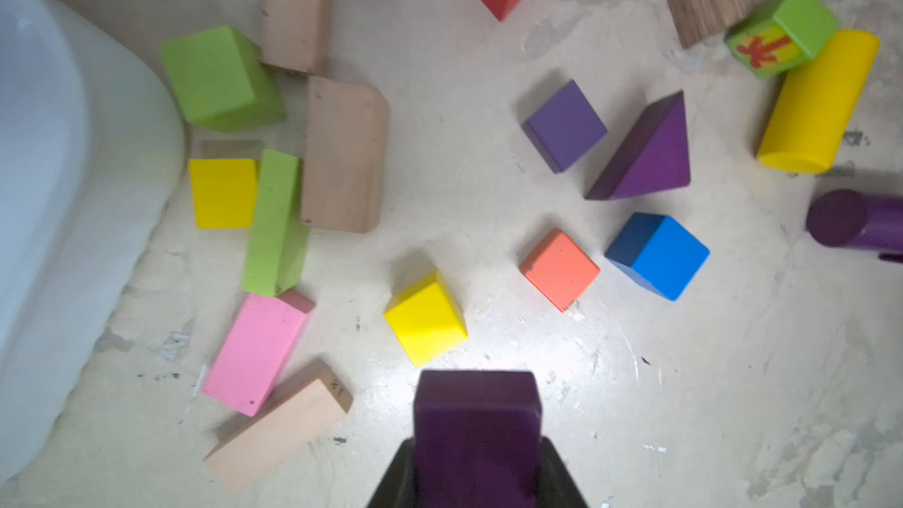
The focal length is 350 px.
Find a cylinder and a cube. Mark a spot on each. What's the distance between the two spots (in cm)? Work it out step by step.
Cylinder: pixel (886, 227), depth ≈ 17.6 cm
Cube: pixel (567, 124), depth ≈ 16.9 cm
Difference in the image plane ≈ 17.0 cm
Depth difference = 17.6 − 16.9 = 0.7 cm
Total distance = √(difference in the image plane² + depth difference²) = √(17.0² + 0.7²) = 17.0 cm
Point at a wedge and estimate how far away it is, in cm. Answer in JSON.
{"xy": [646, 154], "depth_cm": 16.1}
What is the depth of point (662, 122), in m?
0.160
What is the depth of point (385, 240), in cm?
18.5
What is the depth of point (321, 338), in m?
0.190
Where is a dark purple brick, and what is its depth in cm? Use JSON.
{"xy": [475, 438], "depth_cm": 7.4}
